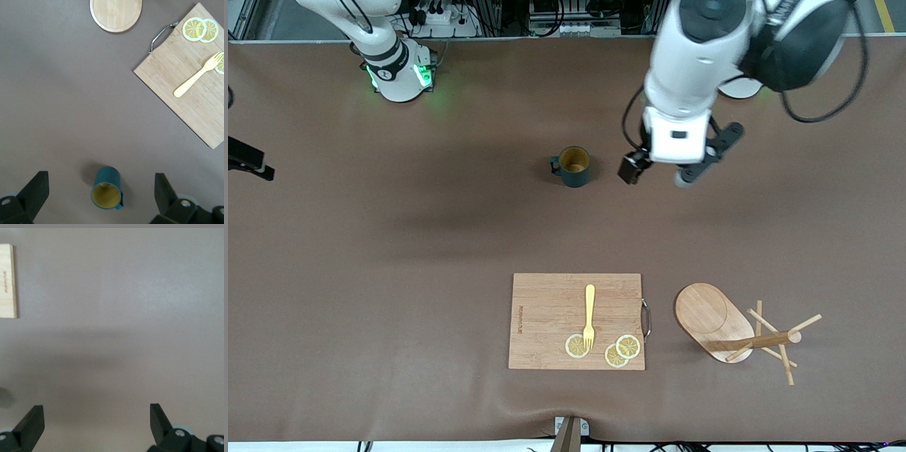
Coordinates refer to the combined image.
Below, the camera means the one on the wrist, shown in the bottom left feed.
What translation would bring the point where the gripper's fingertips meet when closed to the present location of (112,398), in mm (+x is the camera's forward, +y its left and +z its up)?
(465, -13, -142)

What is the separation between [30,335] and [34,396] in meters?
0.233

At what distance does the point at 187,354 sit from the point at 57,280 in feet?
1.593

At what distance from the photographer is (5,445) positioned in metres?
0.096

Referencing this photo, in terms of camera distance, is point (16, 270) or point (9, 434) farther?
point (16, 270)

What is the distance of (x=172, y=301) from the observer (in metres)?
0.554

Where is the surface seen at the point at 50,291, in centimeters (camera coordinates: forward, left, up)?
(59.9, 20.7, 16.3)

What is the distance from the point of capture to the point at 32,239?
580 millimetres

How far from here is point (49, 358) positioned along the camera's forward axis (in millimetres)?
637

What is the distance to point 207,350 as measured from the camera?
22.15 inches

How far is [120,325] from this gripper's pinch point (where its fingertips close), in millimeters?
438

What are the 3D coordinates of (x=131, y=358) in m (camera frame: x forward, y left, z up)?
(0.599, -0.064, -0.062)

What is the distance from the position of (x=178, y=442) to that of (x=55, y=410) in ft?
2.149

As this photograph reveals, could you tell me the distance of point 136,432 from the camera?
2.091 ft

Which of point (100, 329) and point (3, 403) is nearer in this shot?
point (100, 329)

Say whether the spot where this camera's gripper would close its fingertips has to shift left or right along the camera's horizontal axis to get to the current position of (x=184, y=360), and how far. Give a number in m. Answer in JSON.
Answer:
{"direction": "right", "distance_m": 0.243}

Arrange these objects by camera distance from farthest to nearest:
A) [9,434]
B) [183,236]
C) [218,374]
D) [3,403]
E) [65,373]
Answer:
[3,403]
[65,373]
[218,374]
[183,236]
[9,434]

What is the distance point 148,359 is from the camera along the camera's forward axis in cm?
59.2

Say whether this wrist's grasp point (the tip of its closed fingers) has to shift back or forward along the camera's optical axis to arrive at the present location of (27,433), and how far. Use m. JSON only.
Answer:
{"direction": "back", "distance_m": 0.044}

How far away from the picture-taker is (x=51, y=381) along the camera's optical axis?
25.59 inches

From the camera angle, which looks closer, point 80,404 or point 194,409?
point 194,409

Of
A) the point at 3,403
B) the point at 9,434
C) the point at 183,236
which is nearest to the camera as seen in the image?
the point at 9,434

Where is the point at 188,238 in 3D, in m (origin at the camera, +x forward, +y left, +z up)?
(0.520, -0.220, 0.293)

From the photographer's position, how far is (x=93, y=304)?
1.927 feet

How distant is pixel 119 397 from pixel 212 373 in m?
0.313

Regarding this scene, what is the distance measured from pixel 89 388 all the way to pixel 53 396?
0.142 metres

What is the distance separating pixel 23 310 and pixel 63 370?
0.816ft
